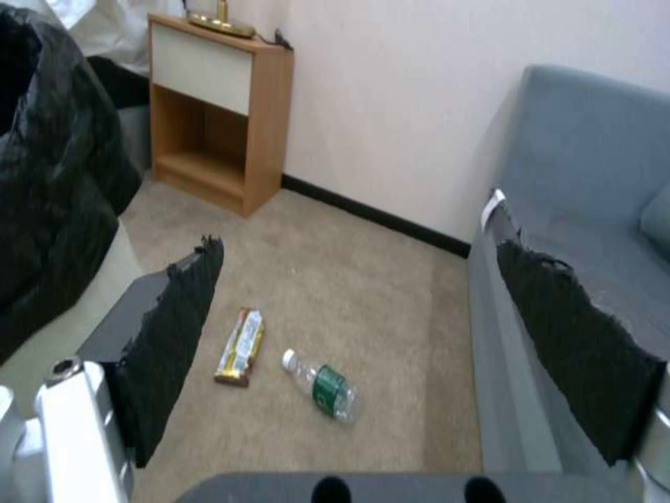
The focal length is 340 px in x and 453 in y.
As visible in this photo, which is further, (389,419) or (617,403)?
(389,419)

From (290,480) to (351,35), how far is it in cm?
137.6

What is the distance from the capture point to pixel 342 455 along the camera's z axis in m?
0.644

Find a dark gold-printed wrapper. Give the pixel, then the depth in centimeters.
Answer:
[240, 346], 75.6 centimeters

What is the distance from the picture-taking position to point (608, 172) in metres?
0.992

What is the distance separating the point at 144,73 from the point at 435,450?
1.278 meters

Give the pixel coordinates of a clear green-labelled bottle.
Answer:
[322, 385]

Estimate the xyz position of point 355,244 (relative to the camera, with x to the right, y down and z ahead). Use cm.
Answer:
(7.1, -2.5, 126.8)

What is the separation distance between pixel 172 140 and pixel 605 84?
1.457 meters

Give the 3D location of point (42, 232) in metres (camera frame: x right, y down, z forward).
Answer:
(-0.259, -0.014, 0.296)

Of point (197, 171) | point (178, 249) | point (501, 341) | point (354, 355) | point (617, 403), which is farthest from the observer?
point (197, 171)

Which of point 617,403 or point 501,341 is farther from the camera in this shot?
point 501,341

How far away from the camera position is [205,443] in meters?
0.605

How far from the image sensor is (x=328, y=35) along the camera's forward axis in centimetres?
129.0

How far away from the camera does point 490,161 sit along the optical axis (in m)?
1.254

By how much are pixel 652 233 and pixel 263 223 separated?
1170mm

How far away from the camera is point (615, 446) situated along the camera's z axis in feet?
0.255

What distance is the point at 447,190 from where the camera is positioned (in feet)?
4.355

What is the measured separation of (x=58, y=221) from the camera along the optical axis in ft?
1.017
